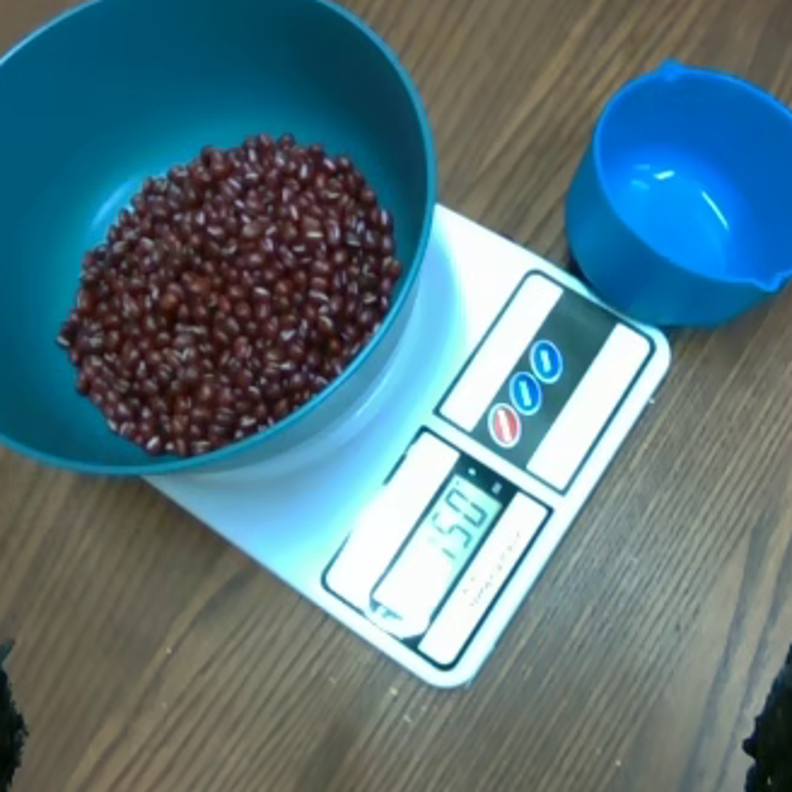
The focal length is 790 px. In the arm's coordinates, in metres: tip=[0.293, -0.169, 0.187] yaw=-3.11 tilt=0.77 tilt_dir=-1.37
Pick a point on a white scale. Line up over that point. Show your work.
White scale: at (406, 517)
Spot straight below the gripper: (486, 683)
Error right in the image ≈ -0.026 m
Error up in the image ≈ 0.056 m
Image right, in the arm's axes = (cos(yaw), sin(yaw)) = (cos(-3.11), sin(-3.11)) = (-1.000, -0.032)
Image up, in the arm's axes = (-sin(yaw), cos(yaw)) = (0.032, -1.000)
Move = error right × image right + error up × image up = -0.026 × (-1.000, -0.032) + 0.056 × (0.032, -1.000) = (0.028, -0.055) m
New position = tip + move = (0.293, -0.169) + (0.028, -0.055) = (0.321, -0.224) m
Distance to move = √(0.028² + (-0.055)²) = 0.062 m
Lined up before moving (within 0.02 m)? 0.062 ≥ 0.02, so no
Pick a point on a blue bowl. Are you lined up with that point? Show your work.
Blue bowl: at (170, 71)
Spot straight below the gripper: (486, 683)
Error right in the image ≈ -0.104 m
Error up in the image ≈ 0.209 m
Image right, in the arm's axes = (cos(yaw), sin(yaw)) = (cos(-3.11), sin(-3.11)) = (-1.000, -0.032)
Image up, in the arm's axes = (-sin(yaw), cos(yaw)) = (0.032, -1.000)
Move = error right × image right + error up × image up = -0.104 × (-1.000, -0.032) + 0.209 × (0.032, -1.000) = (0.111, -0.206) m
New position = tip + move = (0.293, -0.169) + (0.111, -0.206) = (0.404, -0.375) m
Distance to move = √(0.111² + (-0.206)²) = 0.234 m
Lined up (within 0.02 m)? 0.234 ≥ 0.02, so no
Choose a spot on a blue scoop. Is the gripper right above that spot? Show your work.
Blue scoop: at (701, 208)
Spot straight below the gripper: (486, 683)
Error right in the image ≈ 0.088 m
Error up in the image ≈ 0.176 m
Image right, in the arm's axes = (cos(yaw), sin(yaw)) = (cos(-3.11), sin(-3.11)) = (-1.000, -0.032)
Image up, in the arm's axes = (-sin(yaw), cos(yaw)) = (0.032, -1.000)
Move = error right × image right + error up × image up = 0.088 × (-1.000, -0.032) + 0.176 × (0.032, -1.000) = (-0.082, -0.179) m
New position = tip + move = (0.293, -0.169) + (-0.082, -0.179) = (0.211, -0.348) m
Distance to move = √((-0.082)² + (-0.179)²) = 0.197 m
Lined up (within 0.02 m)? 0.197 ≥ 0.02, so no
